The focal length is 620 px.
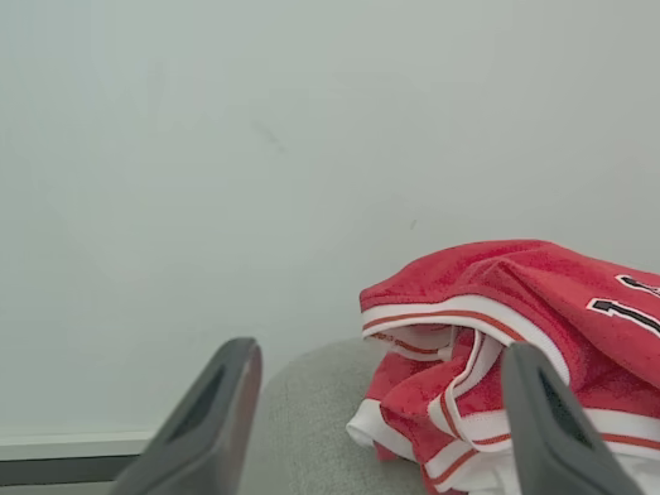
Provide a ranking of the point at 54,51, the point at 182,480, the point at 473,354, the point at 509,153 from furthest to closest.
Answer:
the point at 509,153 > the point at 54,51 > the point at 473,354 > the point at 182,480

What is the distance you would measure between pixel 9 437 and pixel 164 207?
0.338 meters

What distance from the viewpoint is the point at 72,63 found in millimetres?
591

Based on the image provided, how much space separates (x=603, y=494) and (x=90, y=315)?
26.68 inches

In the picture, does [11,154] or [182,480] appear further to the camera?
[11,154]

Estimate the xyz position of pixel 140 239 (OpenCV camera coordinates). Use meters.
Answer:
(-0.194, -0.007, 0.657)

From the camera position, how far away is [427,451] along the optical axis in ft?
0.902

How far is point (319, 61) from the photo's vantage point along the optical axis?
614 mm

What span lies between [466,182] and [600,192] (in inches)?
6.46

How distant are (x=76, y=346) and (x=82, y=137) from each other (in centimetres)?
23.0

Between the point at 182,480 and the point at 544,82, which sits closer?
the point at 182,480

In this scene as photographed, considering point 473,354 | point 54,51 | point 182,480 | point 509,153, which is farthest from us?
point 509,153

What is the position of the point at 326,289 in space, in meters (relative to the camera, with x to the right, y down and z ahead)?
(-0.005, 0.048, 0.703)

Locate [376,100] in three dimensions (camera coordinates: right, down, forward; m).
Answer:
(0.046, -0.146, 0.632)

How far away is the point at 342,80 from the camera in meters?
0.622

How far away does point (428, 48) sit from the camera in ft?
2.033

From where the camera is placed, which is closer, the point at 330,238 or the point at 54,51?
the point at 54,51

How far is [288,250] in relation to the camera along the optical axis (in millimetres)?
680

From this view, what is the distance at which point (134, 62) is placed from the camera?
59.7 cm

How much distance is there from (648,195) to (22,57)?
26.04 inches

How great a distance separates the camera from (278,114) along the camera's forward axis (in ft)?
2.056

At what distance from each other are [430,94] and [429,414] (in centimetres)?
44.1

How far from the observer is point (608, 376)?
0.256m
